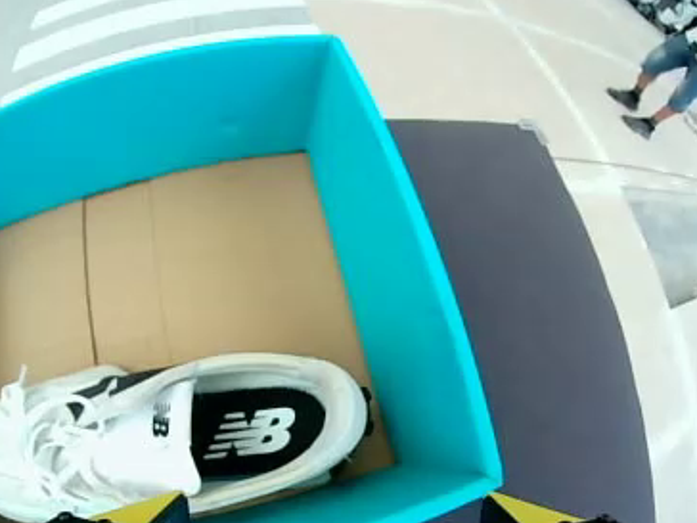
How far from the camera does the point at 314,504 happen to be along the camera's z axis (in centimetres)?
20.5

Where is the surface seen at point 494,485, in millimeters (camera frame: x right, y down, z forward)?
(72, 103, 161)

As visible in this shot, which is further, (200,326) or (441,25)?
(441,25)

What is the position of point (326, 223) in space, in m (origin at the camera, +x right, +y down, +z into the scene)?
(-0.019, -0.033, 0.348)

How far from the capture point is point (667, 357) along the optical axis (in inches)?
54.86

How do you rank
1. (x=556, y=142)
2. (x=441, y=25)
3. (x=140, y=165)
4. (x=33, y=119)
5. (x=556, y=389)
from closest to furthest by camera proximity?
(x=33, y=119)
(x=140, y=165)
(x=556, y=389)
(x=556, y=142)
(x=441, y=25)

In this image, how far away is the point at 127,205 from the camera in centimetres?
31.6

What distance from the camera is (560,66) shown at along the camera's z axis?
211.6 cm

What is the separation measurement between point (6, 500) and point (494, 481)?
0.963ft

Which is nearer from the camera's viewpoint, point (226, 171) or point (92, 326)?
point (92, 326)

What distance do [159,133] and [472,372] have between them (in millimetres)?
278

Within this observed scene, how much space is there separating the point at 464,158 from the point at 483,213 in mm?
71

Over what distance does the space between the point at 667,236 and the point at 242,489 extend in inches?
96.86

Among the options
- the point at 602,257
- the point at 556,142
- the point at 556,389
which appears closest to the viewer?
the point at 556,389

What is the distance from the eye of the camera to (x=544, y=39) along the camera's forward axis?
2.242 metres

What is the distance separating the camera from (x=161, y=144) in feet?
0.977

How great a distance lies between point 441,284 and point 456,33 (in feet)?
7.396

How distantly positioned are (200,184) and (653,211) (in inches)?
93.36

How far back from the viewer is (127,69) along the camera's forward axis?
0.218 m

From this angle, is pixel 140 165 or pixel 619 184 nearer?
pixel 140 165

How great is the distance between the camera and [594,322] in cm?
38.8

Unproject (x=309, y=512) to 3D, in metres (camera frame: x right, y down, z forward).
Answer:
(-0.021, 0.134, 0.187)

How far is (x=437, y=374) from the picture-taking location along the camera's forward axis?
8.00 inches
